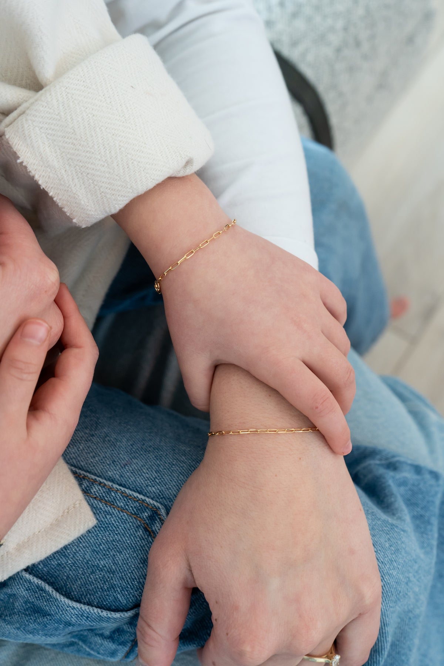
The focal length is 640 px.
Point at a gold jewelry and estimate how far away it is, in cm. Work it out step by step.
Pixel: (263, 430)
Endpoints: (208, 433), (318, 429)
Span in pixels = √((318 − 208)² + (433 − 429)²) = 110 px
Real span ≈ 5.2 cm
Distance from the camera = focal length × real span / span in pixels = 640 × 5.2 / 110 = 30.3 cm
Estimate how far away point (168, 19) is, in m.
0.363
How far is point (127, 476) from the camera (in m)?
0.316
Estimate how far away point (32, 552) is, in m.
0.286
